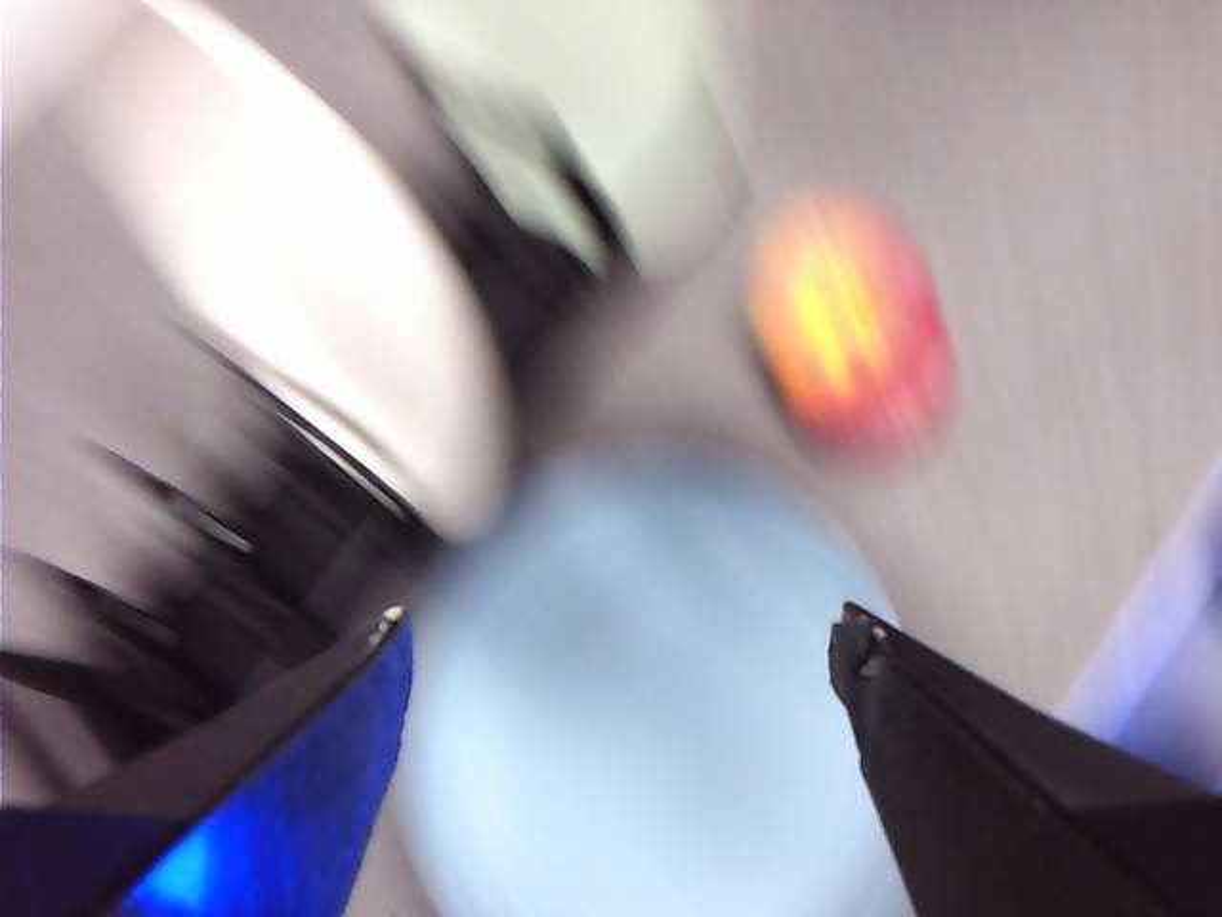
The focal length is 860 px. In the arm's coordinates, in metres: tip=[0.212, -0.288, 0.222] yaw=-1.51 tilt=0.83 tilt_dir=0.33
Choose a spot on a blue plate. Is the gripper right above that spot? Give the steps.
Blue plate: pixel (631, 709)
Where the gripper would land: (796, 769)
Gap right in the picture ≈ -0.064 m
Gap up in the picture ≈ 0.024 m
Picture right, in the arm's axes = (cos(yaw), sin(yaw)) = (cos(-1.51), sin(-1.51)) = (0.061, -0.998)
Picture up, in the arm's axes = (-sin(yaw), cos(yaw)) = (0.998, 0.061)
Move = gap right * picture right + gap up * picture up = -0.064 * (0.061, -0.998) + 0.024 * (0.998, 0.061) = (0.020, 0.065) m
New position = tip + move = (0.212, -0.288) + (0.020, 0.065) = (0.232, -0.223) m
Distance to move = sqrt(0.020^2 + 0.065^2) = 0.068 m
Lined up (within 0.02 m)? 0.068 >= 0.02, so no
